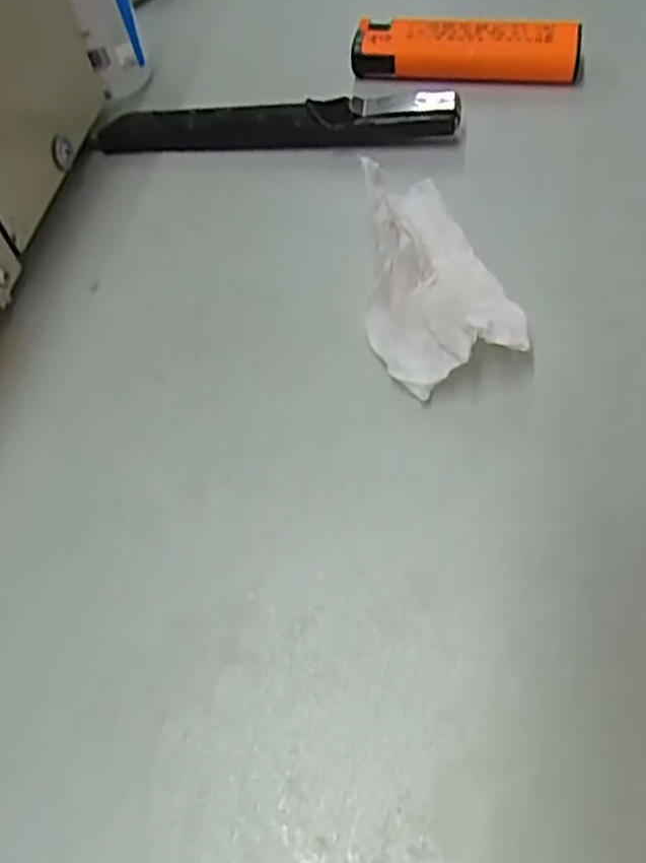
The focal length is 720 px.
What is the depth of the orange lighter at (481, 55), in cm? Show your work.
Endpoints: (351, 47), (580, 53)
Physical size ≈ 8.1 cm
Apparent size = √((580 − 351)² + (53 − 47)²) = 229 px
Depth = focal length × physical size ÷ apparent size = 720 × 8.1 ÷ 229 = 25.5 cm
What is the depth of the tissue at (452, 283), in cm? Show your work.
Endpoints: (363, 157), (496, 345)
Physical size ≈ 6.1 cm
Apparent size = √((496 − 363)² + (345 − 157)²) = 230 px
Depth = focal length × physical size ÷ apparent size = 720 × 6.1 ÷ 230 = 19.1 cm
